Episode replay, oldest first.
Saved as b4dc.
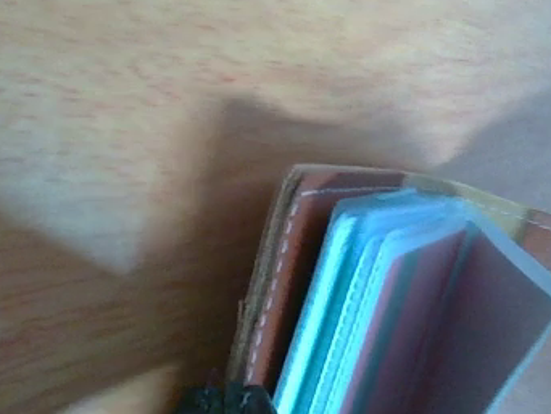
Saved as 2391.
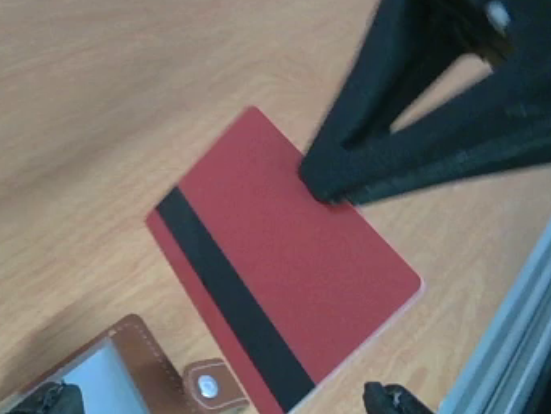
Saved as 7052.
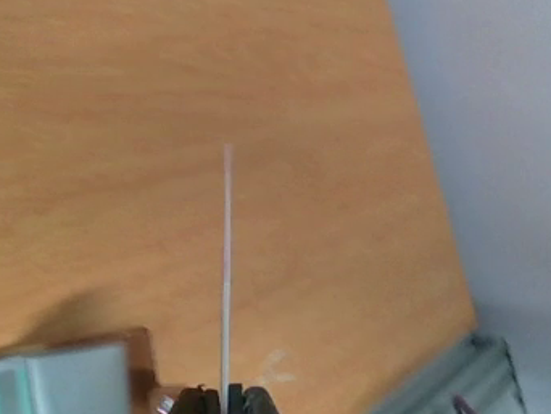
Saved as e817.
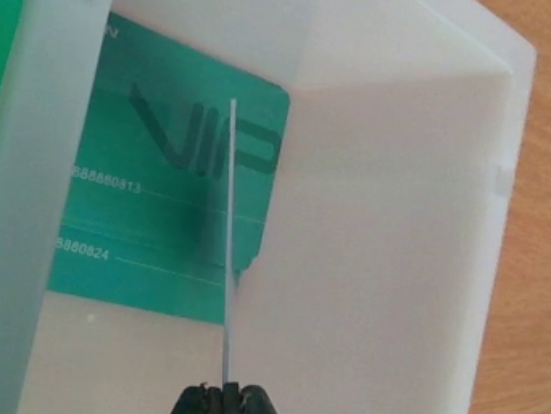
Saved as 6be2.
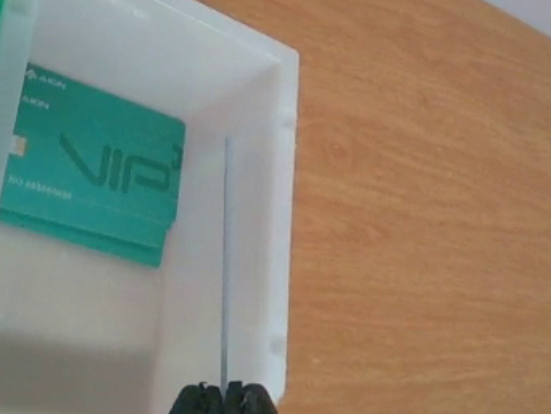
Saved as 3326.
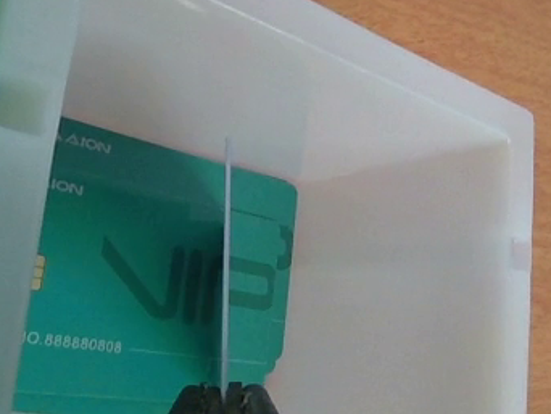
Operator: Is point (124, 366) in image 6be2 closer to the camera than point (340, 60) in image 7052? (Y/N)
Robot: Y
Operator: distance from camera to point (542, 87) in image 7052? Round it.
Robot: 0.73 m
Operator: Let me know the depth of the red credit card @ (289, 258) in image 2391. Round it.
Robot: 0.17 m
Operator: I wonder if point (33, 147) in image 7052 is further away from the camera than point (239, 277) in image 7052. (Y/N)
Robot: N
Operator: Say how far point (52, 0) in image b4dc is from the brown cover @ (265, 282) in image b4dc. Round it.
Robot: 0.06 m
